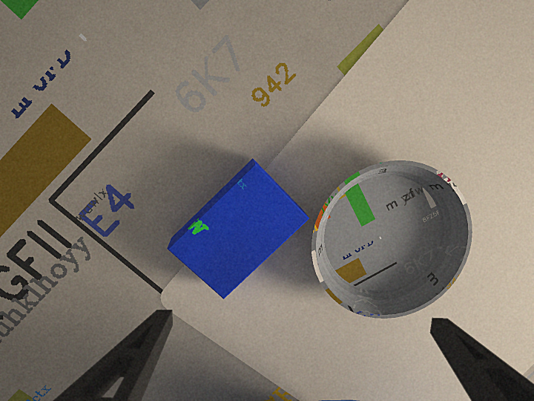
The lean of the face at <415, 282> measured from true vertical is 32 deg.
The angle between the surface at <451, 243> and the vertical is 30 deg.
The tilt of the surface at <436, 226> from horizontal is 1 deg.
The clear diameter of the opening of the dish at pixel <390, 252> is 9.5cm.
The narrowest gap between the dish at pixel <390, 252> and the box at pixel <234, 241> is 0.4cm.
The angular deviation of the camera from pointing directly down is 14 deg.
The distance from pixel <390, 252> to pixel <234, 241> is 10.3cm.
